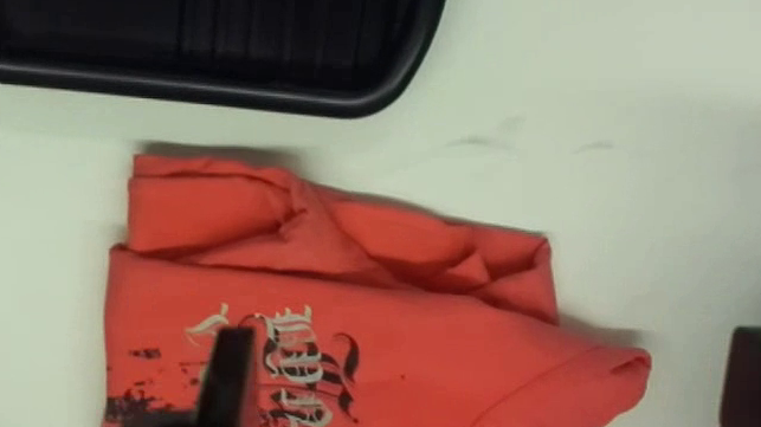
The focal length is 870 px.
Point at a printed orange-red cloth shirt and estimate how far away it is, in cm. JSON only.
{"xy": [432, 392], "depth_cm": 47.9}
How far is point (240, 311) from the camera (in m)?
0.471
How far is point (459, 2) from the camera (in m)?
0.459
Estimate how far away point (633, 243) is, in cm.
49.9
